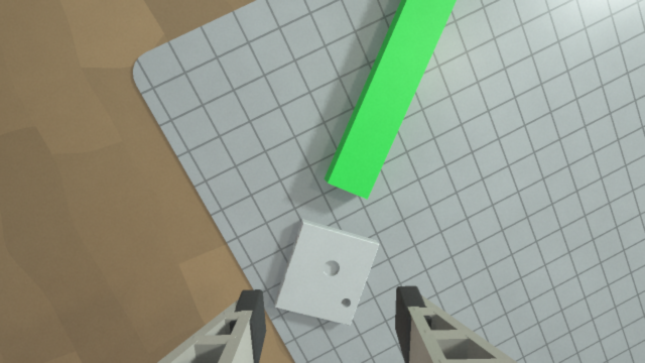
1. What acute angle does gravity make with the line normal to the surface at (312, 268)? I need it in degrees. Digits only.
0
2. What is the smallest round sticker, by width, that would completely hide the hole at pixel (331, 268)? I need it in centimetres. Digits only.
1
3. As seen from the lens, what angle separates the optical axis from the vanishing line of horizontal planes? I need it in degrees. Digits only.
78
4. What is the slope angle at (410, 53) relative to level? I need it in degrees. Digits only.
0
